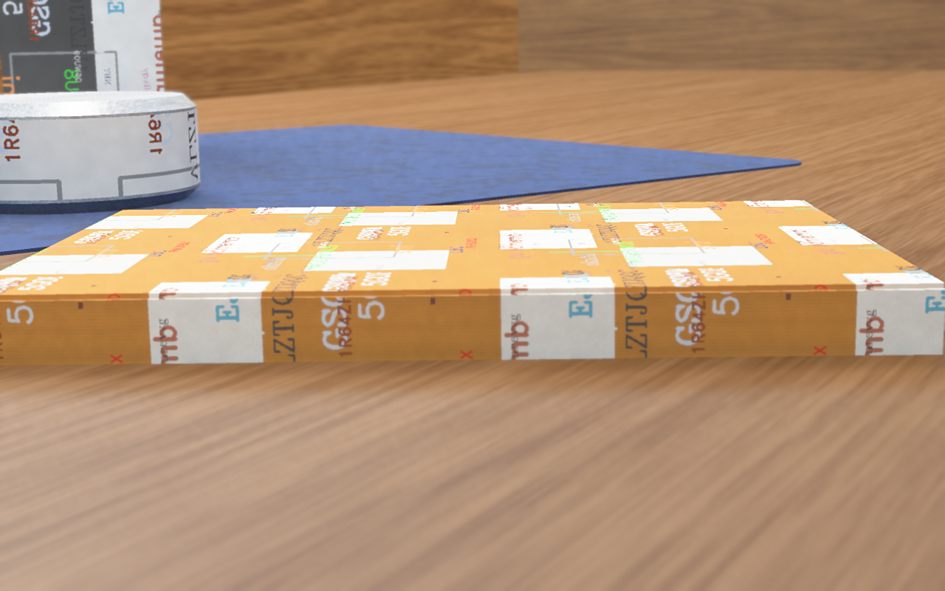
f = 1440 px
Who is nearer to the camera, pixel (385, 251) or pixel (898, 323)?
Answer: Pixel (898, 323).
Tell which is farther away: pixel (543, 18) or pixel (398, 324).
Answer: Pixel (543, 18).
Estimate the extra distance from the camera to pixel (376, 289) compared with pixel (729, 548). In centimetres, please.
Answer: 9.2 cm.
